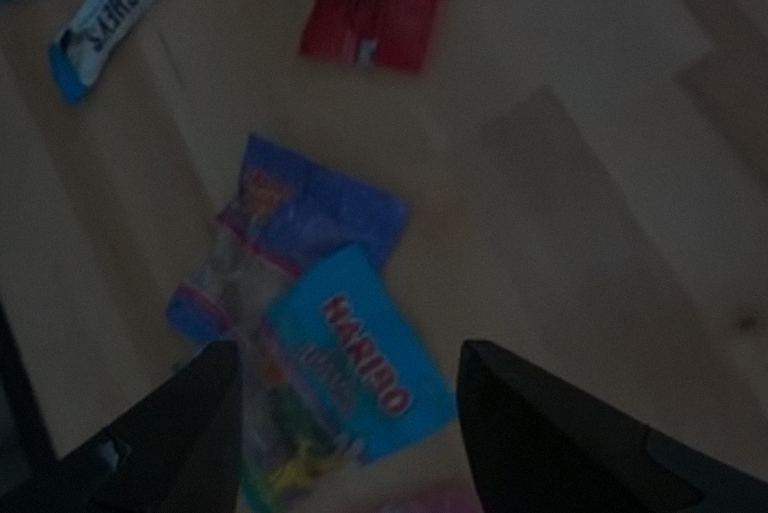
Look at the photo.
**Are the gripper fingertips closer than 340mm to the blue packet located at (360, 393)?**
yes

